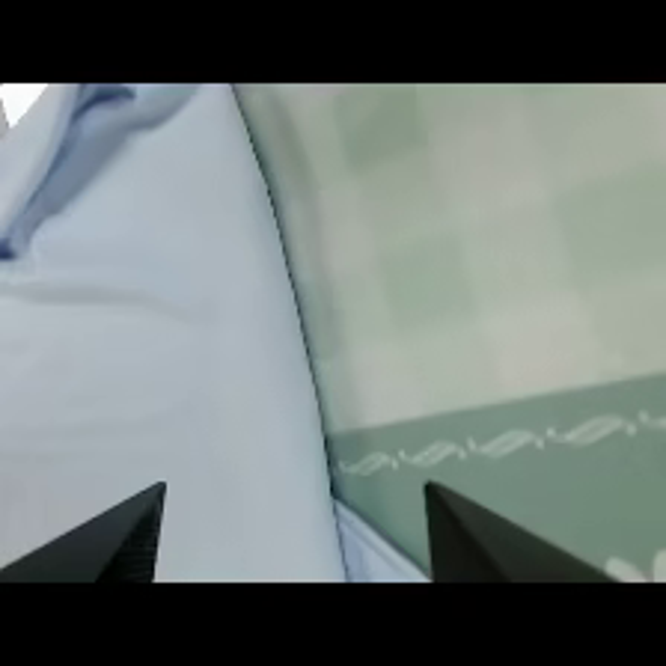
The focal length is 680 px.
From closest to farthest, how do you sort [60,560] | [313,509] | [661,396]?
[60,560]
[661,396]
[313,509]

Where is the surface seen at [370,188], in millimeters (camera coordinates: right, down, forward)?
(37, -83, 312)

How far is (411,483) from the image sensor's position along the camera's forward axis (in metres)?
0.325

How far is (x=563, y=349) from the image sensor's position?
0.902ft

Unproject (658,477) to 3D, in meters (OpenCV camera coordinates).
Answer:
(0.141, 0.041, 0.262)

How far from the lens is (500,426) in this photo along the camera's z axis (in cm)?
29.6

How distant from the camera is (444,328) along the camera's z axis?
303 mm

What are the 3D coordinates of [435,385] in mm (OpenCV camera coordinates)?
(67, 7, 310)

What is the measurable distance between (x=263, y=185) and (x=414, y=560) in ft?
0.660

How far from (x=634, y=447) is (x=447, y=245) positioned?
0.111 m

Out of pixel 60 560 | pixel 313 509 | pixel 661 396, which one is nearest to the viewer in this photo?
pixel 60 560

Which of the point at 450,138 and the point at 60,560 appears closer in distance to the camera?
the point at 60,560

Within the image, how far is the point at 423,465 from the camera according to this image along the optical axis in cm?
32.0

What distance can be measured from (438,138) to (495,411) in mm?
119

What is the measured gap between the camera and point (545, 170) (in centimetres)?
26.7

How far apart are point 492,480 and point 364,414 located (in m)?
0.068

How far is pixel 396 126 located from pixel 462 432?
138 millimetres

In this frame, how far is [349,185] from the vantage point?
0.317m

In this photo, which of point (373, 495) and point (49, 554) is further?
point (373, 495)

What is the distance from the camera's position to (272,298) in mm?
352

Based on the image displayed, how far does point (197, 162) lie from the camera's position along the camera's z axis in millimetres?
361

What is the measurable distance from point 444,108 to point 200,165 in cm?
13.6
